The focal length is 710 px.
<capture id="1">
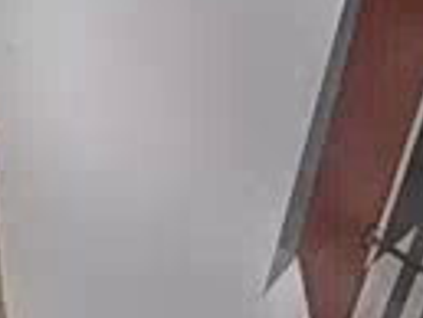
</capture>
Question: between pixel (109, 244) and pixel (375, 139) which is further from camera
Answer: Pixel (375, 139)

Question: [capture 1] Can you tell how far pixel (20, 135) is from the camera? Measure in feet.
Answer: 1.1ft

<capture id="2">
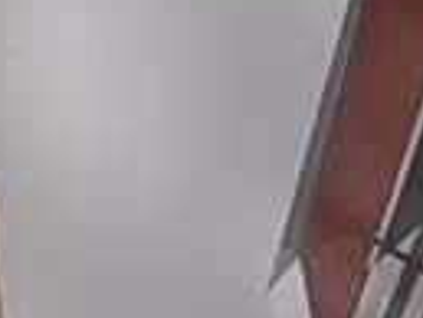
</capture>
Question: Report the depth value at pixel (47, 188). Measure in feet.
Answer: 1.2ft

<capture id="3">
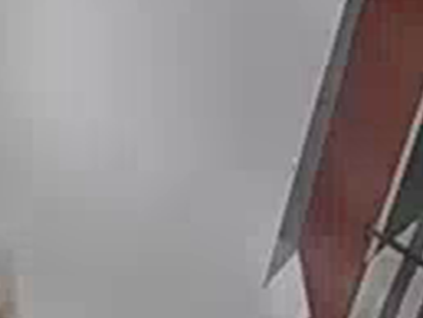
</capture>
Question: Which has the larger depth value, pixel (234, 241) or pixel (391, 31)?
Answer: Pixel (391, 31)

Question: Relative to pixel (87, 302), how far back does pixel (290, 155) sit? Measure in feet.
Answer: 0.3ft

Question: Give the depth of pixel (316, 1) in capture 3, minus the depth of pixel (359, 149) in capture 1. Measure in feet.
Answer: -8.9ft

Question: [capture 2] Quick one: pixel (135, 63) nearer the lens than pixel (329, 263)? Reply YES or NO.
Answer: YES

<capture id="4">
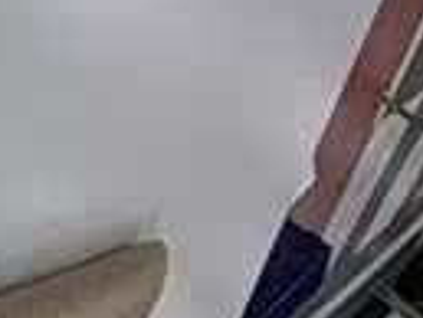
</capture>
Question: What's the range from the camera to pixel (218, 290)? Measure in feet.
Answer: 2.3ft

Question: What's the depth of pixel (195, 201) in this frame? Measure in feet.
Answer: 1.7ft

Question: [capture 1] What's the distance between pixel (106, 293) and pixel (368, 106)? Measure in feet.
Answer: 8.8ft

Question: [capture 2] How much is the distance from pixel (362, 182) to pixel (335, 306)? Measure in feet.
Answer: 3.0ft

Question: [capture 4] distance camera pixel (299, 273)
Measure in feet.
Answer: 7.8ft

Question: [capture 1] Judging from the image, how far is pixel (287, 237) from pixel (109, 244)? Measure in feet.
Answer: 7.5ft

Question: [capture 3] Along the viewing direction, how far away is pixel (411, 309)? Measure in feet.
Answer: 17.9ft

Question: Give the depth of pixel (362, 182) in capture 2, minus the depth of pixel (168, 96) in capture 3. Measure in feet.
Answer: 9.7ft

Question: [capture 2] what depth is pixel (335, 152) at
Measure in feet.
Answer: 9.8ft

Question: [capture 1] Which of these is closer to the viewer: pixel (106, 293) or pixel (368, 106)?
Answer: Pixel (106, 293)

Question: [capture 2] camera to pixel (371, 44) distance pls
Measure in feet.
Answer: 9.1ft

